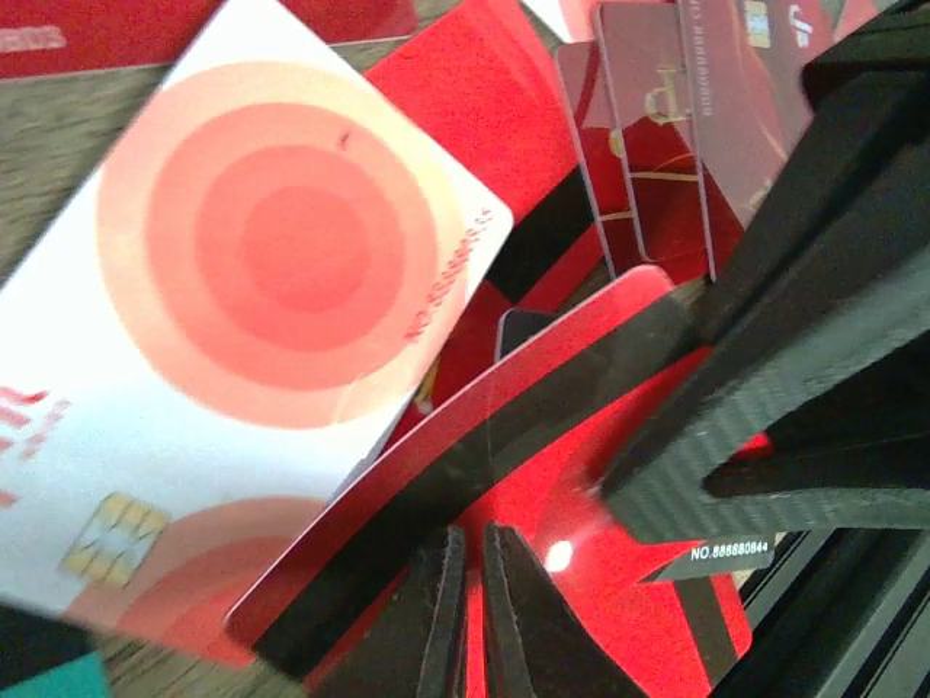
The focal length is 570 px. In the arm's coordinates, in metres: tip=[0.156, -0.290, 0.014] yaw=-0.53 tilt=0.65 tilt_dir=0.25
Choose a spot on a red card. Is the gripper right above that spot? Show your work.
Red card: pixel (50, 37)
Going straight down, the gripper lands at: (474, 561)
Offset right in the picture ≈ -0.058 m
Offset up in the picture ≈ 0.076 m
Picture right, in the arm's axes = (cos(yaw), sin(yaw)) = (cos(-0.53), sin(-0.53)) = (0.863, -0.506)
Picture up, in the arm's axes = (-sin(yaw), cos(yaw)) = (0.506, 0.863)
Move = offset right · picture right + offset up · picture up = -0.058 · (0.863, -0.506) + 0.076 · (0.506, 0.863) = (-0.012, 0.095) m
New position = tip + move = (0.156, -0.290) + (-0.012, 0.095) = (0.144, -0.195) m
Distance to move = √((-0.012)² + 0.095²) = 0.096 m
Lined up (within 0.02 m)? 0.096 ≥ 0.02, so no
